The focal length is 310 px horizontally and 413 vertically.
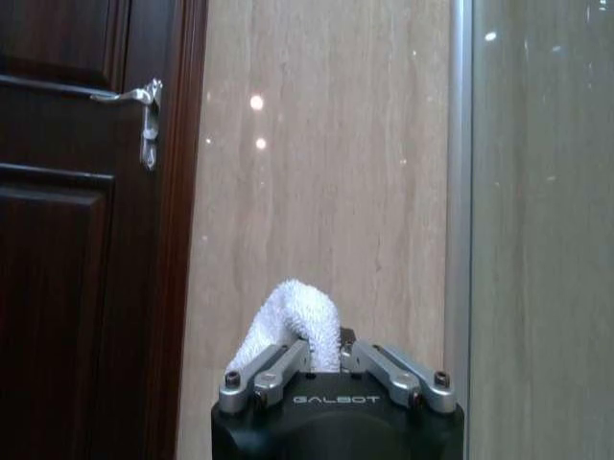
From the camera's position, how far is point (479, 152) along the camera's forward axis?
0.616 metres

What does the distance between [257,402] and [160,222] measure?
0.489m

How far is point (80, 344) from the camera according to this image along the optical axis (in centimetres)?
61.2

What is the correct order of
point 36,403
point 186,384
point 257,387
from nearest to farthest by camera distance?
point 257,387, point 186,384, point 36,403

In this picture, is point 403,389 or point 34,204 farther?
point 34,204

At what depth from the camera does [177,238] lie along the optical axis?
0.537 m

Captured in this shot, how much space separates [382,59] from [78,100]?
63.3cm

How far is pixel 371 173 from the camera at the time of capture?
62.8 centimetres

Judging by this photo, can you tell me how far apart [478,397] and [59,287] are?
83.2cm

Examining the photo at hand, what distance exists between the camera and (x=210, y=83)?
58.3cm

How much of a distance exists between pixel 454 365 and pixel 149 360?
56.2 centimetres

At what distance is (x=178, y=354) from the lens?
524 mm

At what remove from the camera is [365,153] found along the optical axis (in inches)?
24.71

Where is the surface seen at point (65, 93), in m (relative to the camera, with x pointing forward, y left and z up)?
(0.634, 0.505, 0.218)

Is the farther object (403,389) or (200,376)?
(200,376)

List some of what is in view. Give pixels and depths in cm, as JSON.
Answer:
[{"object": "towel", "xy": [295, 320], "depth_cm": 18.6}]

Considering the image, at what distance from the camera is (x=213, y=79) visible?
1.916 ft

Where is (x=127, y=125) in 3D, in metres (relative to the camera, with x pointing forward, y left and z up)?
(0.648, 0.386, 0.172)
